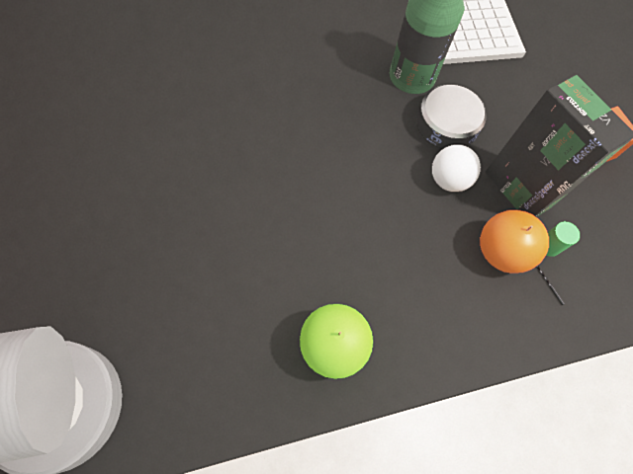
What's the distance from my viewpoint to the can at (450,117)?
Close to 0.585 meters.
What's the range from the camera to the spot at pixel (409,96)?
Looks like 0.639 meters.
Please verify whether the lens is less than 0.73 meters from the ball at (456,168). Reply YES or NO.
YES
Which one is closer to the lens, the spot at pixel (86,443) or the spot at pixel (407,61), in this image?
The closer one is the spot at pixel (86,443).
